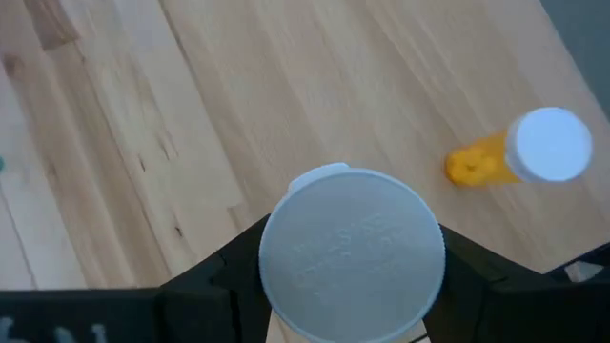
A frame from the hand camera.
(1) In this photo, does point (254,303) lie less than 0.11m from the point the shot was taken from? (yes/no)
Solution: yes
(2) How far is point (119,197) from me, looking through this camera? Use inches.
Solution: 12.1in
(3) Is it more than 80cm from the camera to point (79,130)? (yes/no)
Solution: no
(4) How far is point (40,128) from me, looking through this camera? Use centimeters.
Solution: 31.5cm
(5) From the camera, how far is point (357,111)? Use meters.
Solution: 0.166m
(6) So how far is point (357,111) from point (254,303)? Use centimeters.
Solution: 11.8cm
